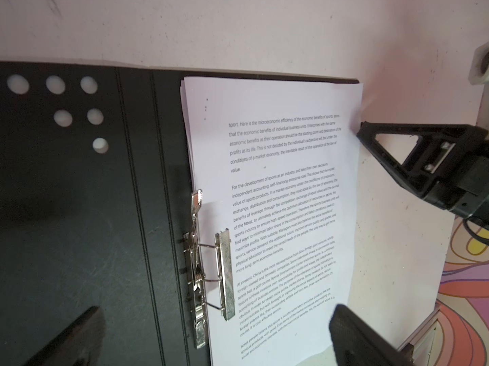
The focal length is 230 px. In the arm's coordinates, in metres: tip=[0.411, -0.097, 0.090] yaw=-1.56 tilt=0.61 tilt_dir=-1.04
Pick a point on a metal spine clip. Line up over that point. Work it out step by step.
Metal spine clip: at (197, 279)
Where the gripper would land: (154, 253)
Error right in the image ≈ 0.030 m
Error up in the image ≈ -0.023 m
Image right, in the arm's axes = (cos(yaw), sin(yaw)) = (cos(-1.56), sin(-1.56)) = (0.011, -1.000)
Image up, in the arm's axes = (-sin(yaw), cos(yaw)) = (1.000, 0.011)
Move = error right · image right + error up · image up = 0.030 · (0.011, -1.000) + (-0.023) · (1.000, 0.011) = (-0.023, -0.030) m
Target = tip + move = (0.411, -0.097) + (-0.023, -0.030) = (0.388, -0.127) m
Length of the move = √((-0.023)² + (-0.030)²) = 0.038 m
Lined up already (within 0.02 m)? 0.038 ≥ 0.02, so no
